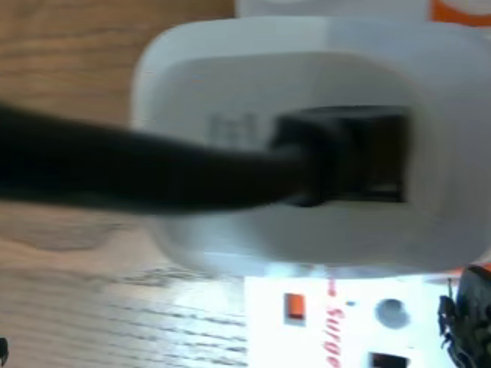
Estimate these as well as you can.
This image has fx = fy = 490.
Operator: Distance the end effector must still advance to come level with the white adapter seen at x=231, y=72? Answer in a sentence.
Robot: The approach depth from the fingertips to the white adapter seen at x=231, y=72 is about 1.2cm.
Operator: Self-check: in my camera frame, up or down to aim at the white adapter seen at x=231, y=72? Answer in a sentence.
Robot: The gripper, to aim squarely at the white adapter seen at x=231, y=72, must move in the image up.
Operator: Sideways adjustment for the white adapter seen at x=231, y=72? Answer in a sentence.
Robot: The arm's lateral step to align the jaws with the white adapter seen at x=231, y=72 is 0.6cm right.
